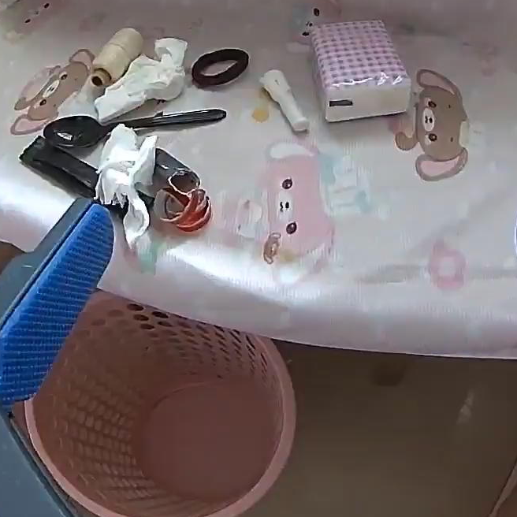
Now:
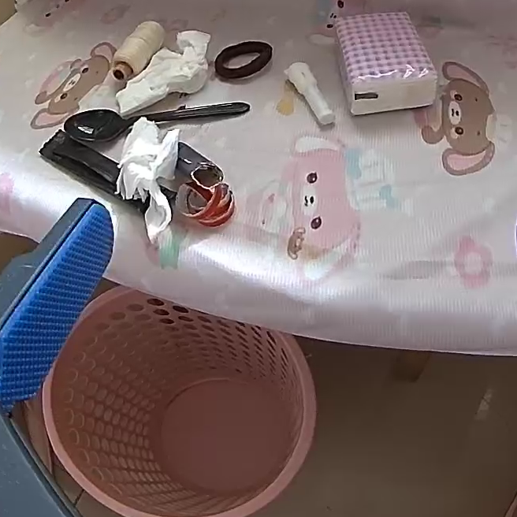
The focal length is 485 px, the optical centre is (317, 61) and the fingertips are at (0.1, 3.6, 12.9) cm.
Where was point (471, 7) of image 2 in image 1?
[446, 15]
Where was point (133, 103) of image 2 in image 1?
[112, 110]
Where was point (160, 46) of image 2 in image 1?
[138, 53]
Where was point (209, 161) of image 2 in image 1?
[186, 167]
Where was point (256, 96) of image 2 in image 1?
[232, 103]
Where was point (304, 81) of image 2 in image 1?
[278, 89]
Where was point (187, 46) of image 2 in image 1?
[165, 54]
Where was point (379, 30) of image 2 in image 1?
[354, 38]
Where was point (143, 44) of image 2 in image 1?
[121, 51]
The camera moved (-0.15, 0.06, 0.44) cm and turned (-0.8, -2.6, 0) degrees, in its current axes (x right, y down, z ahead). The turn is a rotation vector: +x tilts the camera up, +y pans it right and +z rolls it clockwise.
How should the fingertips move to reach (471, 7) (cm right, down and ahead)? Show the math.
Same point in image 1: (446, 15)
Lens distortion: small
With the camera's turn undone = (446, 15) rotated by (0.8, 2.6, 0) degrees = (470, 7)
Shift in x = 470 − 471 = -1 px, too small to triangulate
Estimated depth ≈ 35.6 cm
Right of the camera ≈ 11.8 cm
Down from the camera ≈ -4.2 cm
Offset = (right, down, depth) − fingertips = (11.8, -4.2, 35.6) − (0.1, 3.6, 12.9) = (11.7, -7.8, 22.7) cm
Between the fingers? no
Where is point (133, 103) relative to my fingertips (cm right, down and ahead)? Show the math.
Same point in image 1: (112, 110)
Lens distortion: too large to triangulate
Estimated depth ≈ 29.1 cm
Right of the camera ≈ -11.7 cm
Down from the camera ≈ 2.6 cm
Offset = (right, down, depth) − fingertips = (-11.7, 2.6, 29.1) − (0.1, 3.6, 12.9) = (-11.8, -1.0, 16.2) cm
Between the fingers? no
